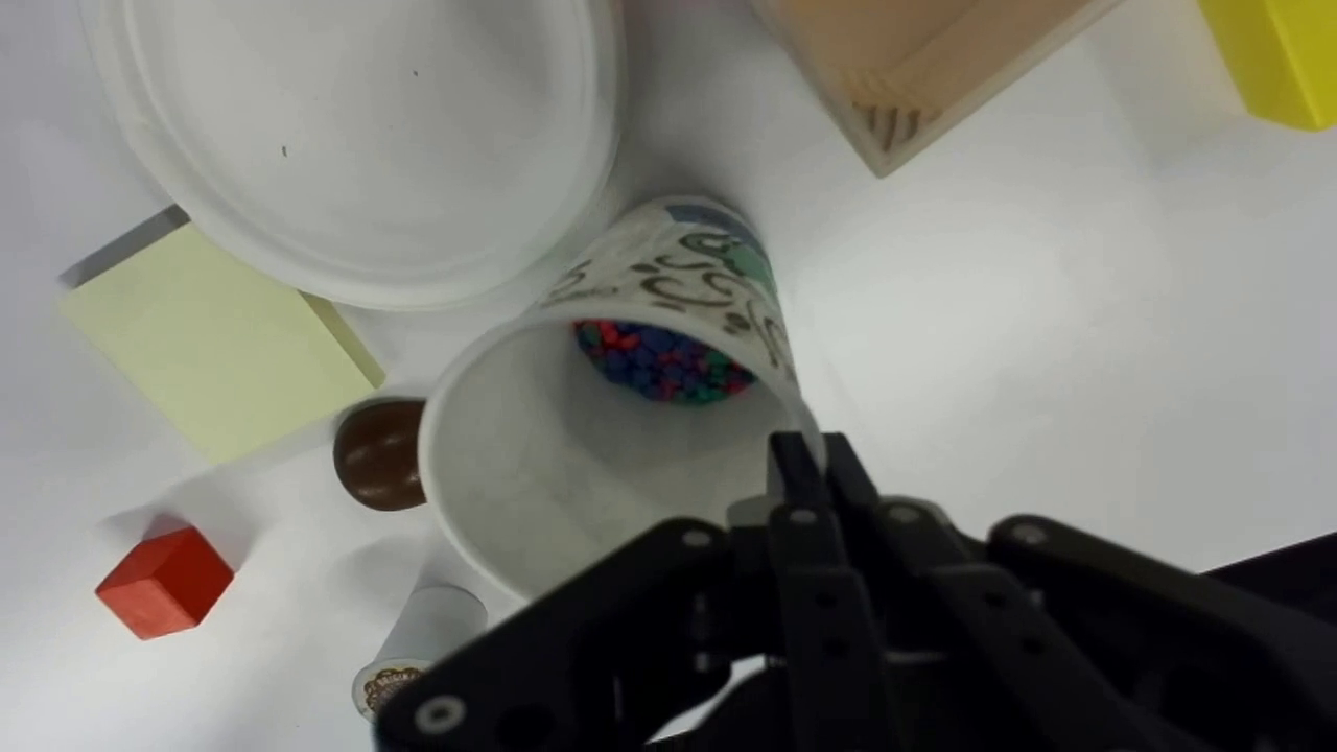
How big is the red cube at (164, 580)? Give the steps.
Physical span ≈ 4.0 cm
Opposite edges: (133, 549), (203, 619)
Apparent span = √((203 − 133)² + (619 − 549)²) = 99 px
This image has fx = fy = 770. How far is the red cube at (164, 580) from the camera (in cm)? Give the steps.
Distance from the camera = focal length × physical span / apparent span = 770 × 4.0 / 99 = 31.1 cm
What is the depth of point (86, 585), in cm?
34.3
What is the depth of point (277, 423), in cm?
27.7
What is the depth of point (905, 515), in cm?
12.8
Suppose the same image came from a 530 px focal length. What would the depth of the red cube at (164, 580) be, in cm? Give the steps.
Distance from the camera = focal length × physical span / apparent span = 530 × 4.0 / 99 = 21.4 cm
